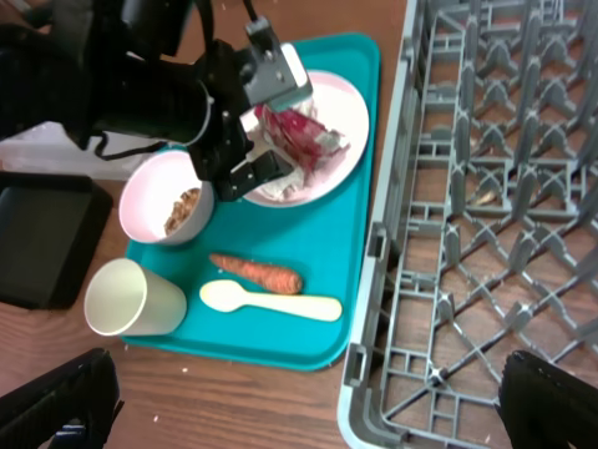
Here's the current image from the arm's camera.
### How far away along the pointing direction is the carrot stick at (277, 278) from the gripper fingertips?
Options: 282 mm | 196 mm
282 mm

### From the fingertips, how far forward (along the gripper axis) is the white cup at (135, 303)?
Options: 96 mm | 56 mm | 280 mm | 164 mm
280 mm

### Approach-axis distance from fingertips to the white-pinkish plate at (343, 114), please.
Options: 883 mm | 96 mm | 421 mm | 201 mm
421 mm

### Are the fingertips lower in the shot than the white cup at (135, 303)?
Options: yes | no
yes

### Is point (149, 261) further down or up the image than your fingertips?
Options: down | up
up

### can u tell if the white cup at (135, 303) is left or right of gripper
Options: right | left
left

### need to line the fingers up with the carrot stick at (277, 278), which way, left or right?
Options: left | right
left

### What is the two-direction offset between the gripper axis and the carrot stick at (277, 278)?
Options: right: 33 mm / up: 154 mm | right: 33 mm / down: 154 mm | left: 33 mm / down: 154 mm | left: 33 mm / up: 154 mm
left: 33 mm / down: 154 mm

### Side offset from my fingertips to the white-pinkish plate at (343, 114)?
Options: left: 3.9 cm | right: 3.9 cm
right: 3.9 cm

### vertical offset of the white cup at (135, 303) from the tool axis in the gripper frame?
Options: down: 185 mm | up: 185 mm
down: 185 mm

